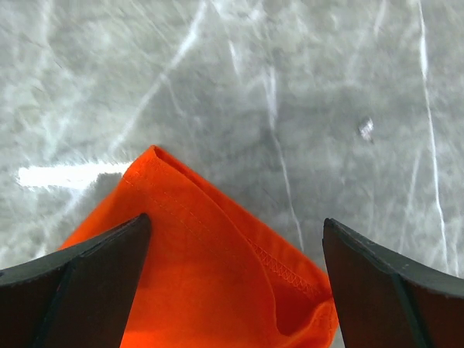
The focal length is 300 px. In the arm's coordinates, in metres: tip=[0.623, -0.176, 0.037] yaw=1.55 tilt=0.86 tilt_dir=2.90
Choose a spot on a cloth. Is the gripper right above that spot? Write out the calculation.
Cloth: pixel (229, 298)
Going straight down, the gripper lands at: (230, 221)
Error right in the image ≈ 0.001 m
Error up in the image ≈ -0.043 m
Image right, in the arm's axes = (cos(yaw), sin(yaw)) = (cos(1.55), sin(1.55)) = (0.021, 1.000)
Image up, in the arm's axes = (-sin(yaw), cos(yaw)) = (-1.000, 0.021)
Move = error right * image right + error up * image up = 0.001 * (0.021, 1.000) + (-0.043) * (-1.000, 0.021) = (0.043, 0.000) m
Goal = tip + move = (0.623, -0.176) + (0.043, 0.000) = (0.666, -0.176) m
Distance to move = sqrt(0.043^2 + 0.000^2) = 0.043 m
Lined up (within 0.02 m)? 0.043 >= 0.02, so no
